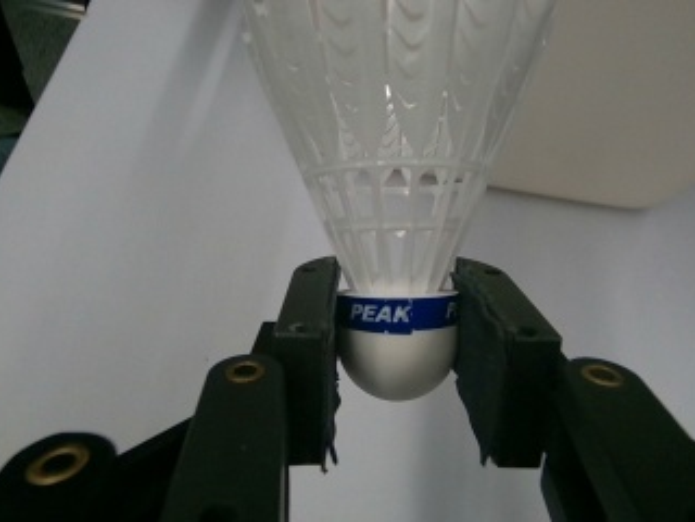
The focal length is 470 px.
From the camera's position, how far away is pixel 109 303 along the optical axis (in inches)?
9.14

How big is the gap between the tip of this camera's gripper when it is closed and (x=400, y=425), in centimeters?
13.7

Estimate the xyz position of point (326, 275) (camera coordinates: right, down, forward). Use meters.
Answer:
(-0.004, 0.003, 0.092)

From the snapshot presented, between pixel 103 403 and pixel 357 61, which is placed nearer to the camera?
pixel 357 61

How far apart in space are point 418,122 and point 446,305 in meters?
0.032

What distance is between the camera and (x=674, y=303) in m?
0.277

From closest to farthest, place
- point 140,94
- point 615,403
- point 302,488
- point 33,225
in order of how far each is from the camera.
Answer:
point 615,403
point 302,488
point 33,225
point 140,94

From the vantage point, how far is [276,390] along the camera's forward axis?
6.4 cm

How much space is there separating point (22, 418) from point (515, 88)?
235 mm

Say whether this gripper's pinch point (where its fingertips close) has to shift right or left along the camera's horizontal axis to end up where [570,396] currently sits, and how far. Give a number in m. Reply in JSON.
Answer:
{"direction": "right", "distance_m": 0.021}

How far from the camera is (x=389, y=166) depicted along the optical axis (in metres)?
0.074

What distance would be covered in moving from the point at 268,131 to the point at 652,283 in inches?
9.80

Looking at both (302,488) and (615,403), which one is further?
(302,488)

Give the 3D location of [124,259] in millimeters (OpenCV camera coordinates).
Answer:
(-114, -1, 242)

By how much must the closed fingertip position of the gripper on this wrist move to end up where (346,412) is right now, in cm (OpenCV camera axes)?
(-1.0, 6.6, 11.4)

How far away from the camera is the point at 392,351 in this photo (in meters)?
0.079

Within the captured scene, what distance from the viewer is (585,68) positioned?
7.11 inches

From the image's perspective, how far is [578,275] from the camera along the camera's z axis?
276 millimetres

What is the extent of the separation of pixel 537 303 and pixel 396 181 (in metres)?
0.218

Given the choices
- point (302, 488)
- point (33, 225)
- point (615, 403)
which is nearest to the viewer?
point (615, 403)

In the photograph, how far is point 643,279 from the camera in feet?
0.922

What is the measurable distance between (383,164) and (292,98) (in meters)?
0.018

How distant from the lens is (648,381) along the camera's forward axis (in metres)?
0.254

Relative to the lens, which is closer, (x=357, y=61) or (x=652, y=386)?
(x=357, y=61)

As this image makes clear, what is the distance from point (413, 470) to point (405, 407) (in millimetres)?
29

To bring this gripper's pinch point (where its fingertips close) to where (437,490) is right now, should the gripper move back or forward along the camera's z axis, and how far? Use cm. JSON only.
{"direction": "forward", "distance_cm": 10.5}

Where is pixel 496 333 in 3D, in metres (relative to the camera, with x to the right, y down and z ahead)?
(0.023, 0.011, 0.072)
